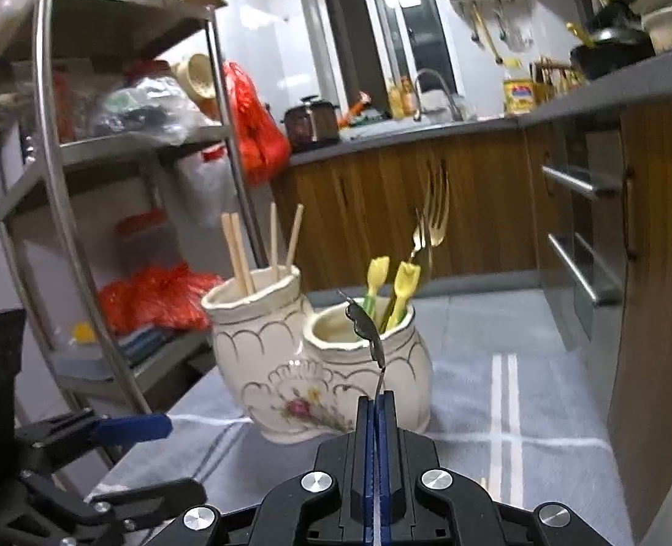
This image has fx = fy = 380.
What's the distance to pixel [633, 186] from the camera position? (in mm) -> Approximately 423 millimeters.
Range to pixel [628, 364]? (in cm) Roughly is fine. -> Approximately 49 centimeters.
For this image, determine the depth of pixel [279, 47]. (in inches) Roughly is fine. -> Approximately 77 inches.
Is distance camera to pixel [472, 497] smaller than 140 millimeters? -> Yes.
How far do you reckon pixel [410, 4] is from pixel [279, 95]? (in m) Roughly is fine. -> Approximately 1.00 meters.
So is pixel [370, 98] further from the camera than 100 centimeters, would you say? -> Yes.
